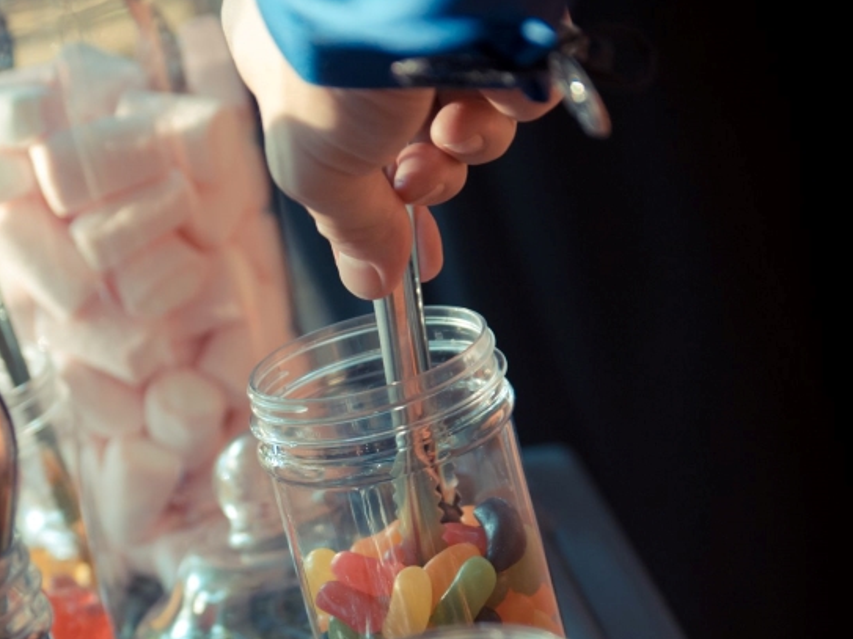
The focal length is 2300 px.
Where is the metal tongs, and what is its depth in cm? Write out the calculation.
Pixel: (412, 432)
Edge pixels: (409, 209), (428, 561)
Size in the image = sqrt((428 - 409)^2 + (561 - 209)^2) = 353 px
True size: about 9.1 cm
Distance = focal length * true size / size in the image = 2300 * 9.1 / 353 = 59.3 cm
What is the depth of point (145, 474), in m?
0.733
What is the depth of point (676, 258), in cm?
95.9
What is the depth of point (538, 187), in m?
0.948
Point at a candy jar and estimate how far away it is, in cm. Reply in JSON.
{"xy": [85, 149], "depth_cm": 69.8}
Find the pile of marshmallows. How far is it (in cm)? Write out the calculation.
Pixel: (132, 267)
Edge pixels: (85, 46), (170, 578)
Size in the image = sqrt((170 - 85)^2 + (578 - 46)^2) = 539 px
True size: about 16.9 cm
Distance = focal length * true size / size in the image = 2300 * 16.9 / 539 = 72.1 cm
